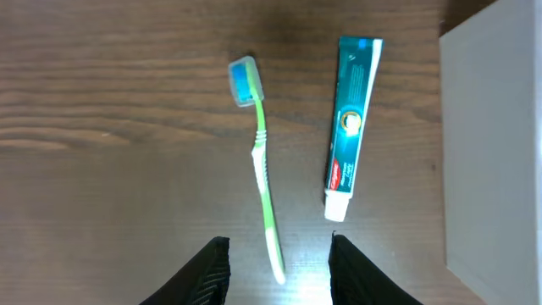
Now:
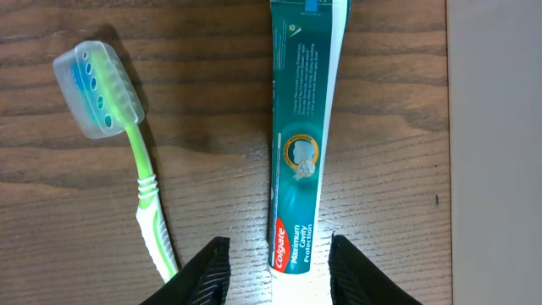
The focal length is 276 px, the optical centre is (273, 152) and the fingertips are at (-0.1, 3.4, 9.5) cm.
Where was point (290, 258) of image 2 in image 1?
[339, 183]
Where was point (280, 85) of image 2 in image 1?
[341, 85]
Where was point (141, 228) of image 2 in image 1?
[254, 160]
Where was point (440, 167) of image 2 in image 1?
[436, 144]
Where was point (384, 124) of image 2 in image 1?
[400, 114]
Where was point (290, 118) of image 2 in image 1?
[346, 102]
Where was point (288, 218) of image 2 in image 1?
[340, 158]
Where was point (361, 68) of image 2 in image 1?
[387, 80]
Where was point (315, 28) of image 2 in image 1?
[363, 57]
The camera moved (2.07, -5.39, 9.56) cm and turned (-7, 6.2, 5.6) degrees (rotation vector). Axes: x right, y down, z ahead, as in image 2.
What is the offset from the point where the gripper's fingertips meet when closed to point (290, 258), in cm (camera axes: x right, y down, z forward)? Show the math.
Same point in image 1: (339, 183)
Lens distortion: small
Corrected for the turn = (339, 183) rotated by (7, -6.2, -5.6) degrees = (309, 144)
Parallax in y = 144 − 258 = -114 px
Pixels from centre = 144 − 152 = -8 px
Depth = (focal length × move down − pixels from centre × move ahead) ÷ parallax = (276 × (-5.39) − (-8) × 9.56) ÷ (-114) = (-1487.64 − (-76.48)) ÷ (-114) = -1411.16 ÷ (-114) = 12.4 cm
Right of the camera = (x − centre x) × depth ÷ focal length = (290 − 273) × 12.4 ÷ 276 = 0.8 cm
Down from the camera = (y − centre y) × depth ÷ focal length = (258 − 152) × 12.4 ÷ 276 = 4.8 cm
Offset = (right, down, depth) − fingertips = (0.8, 4.8, 12.4) − (-0.1, 3.4, 9.5) = (0.9, 1.4, 2.9) cm
Would closing now pinch that exact spot? no
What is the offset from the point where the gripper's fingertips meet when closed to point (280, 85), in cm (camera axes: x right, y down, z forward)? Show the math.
Same point in image 1: (341, 85)
Lens distortion: small
Corrected for the turn = (341, 85) rotated by (7, -6.2, -5.6) degrees = (303, 45)
Parallax in y = 45 − 85 = -40 px
Pixels from centre = 45 − 152 = -107 px
Depth = (focal length × move down − pixels from centre × move ahead) ÷ parallax = (276 × (-5.39) − (-107) × 9.56) ÷ (-40) = (-1487.64 − (-1022.92)) ÷ (-40) = -464.72 ÷ (-40) = 11.6 cm
Right of the camera = (x − centre x) × depth ÷ focal length = (280 − 273) × 11.6 ÷ 276 = 0.3 cm
Down from the camera = (y − centre y) × depth ÷ focal length = (85 − 152) × 11.6 ÷ 276 = -2.8 cm
Offset = (right, down, depth) − fingertips = (0.3, -2.8, 11.6) − (-0.1, 3.4, 9.5) = (0.4, -6.2, 2.1) cm
Would closing now pinch that exact spot? no
